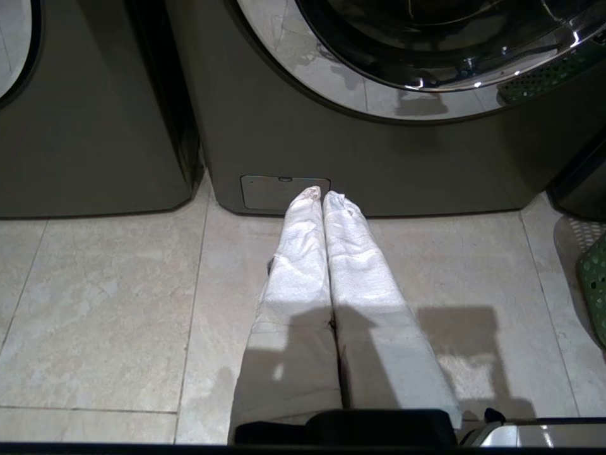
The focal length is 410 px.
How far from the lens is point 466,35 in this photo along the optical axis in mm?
523

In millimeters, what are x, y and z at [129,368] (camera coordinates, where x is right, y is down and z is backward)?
(-306, 246, -709)

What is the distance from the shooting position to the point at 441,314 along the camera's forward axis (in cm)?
78.0

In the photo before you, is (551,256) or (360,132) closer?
(360,132)

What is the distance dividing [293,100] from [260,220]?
342mm

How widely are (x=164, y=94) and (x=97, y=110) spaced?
0.338 feet

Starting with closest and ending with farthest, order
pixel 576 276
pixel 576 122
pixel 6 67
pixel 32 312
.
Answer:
1. pixel 6 67
2. pixel 576 122
3. pixel 32 312
4. pixel 576 276

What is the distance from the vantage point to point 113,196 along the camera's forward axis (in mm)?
781

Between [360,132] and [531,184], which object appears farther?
[531,184]

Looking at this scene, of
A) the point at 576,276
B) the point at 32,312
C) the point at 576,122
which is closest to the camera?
the point at 576,122

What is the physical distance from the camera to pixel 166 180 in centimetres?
76.9

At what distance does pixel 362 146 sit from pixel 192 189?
0.413 meters

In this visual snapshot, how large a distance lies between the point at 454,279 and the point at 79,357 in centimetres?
71.0

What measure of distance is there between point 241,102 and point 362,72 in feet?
0.565

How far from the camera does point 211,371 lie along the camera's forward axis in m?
0.713

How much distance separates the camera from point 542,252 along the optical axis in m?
0.851

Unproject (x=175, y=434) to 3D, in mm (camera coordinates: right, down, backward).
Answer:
(-209, 338, -663)

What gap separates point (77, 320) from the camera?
2.451ft

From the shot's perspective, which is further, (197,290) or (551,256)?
(551,256)

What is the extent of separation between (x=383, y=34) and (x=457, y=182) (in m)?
0.347

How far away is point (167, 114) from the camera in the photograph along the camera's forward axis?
0.680m

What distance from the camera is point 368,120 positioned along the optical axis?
609mm

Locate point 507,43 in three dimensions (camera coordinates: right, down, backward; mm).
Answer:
(253, -229, -528)
